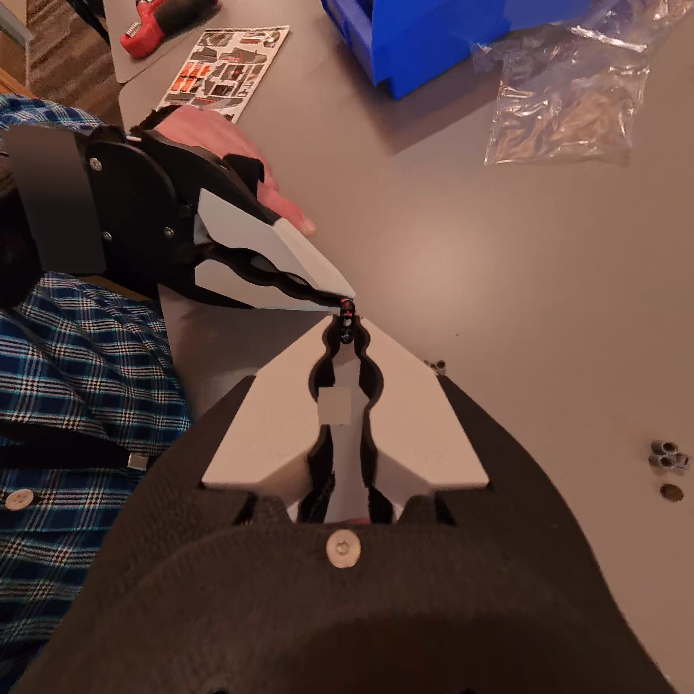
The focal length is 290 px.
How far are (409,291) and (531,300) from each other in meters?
0.084

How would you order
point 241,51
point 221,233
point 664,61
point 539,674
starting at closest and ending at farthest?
point 539,674 < point 221,233 < point 664,61 < point 241,51

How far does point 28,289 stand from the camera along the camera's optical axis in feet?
0.409

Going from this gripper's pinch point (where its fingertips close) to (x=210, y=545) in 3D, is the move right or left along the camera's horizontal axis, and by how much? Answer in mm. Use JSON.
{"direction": "left", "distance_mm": 24}

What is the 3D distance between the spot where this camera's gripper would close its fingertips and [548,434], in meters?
0.144

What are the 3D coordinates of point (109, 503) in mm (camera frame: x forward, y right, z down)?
(185, -151, 99)

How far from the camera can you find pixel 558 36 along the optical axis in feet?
0.793

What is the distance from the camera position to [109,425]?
207 millimetres

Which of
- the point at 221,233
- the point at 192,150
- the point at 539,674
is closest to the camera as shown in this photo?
the point at 539,674

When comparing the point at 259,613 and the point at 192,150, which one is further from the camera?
the point at 192,150

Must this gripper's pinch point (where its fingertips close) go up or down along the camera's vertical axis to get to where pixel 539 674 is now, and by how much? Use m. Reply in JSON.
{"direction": "down", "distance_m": 0.057}

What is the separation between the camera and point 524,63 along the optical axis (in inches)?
9.66

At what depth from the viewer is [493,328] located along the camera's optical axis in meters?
0.204

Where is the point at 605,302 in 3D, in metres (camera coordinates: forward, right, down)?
(0.189, 0.168, -0.029)

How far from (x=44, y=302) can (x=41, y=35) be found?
4.498m

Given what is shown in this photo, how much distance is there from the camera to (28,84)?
2.490 metres

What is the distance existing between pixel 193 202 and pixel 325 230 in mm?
127

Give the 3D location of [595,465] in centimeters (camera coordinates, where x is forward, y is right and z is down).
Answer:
(17.0, 14.5, 6.9)

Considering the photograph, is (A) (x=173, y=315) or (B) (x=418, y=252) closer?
(B) (x=418, y=252)

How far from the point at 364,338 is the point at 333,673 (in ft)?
0.302

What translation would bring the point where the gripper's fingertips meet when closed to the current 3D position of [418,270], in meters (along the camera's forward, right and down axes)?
(0.078, 0.056, -0.045)

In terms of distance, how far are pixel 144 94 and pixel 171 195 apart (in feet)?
1.361

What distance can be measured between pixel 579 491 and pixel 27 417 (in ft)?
1.066

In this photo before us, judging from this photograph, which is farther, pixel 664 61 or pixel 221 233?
pixel 664 61

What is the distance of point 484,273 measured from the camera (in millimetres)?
215

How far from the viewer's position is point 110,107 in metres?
1.994

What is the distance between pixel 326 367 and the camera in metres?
0.102
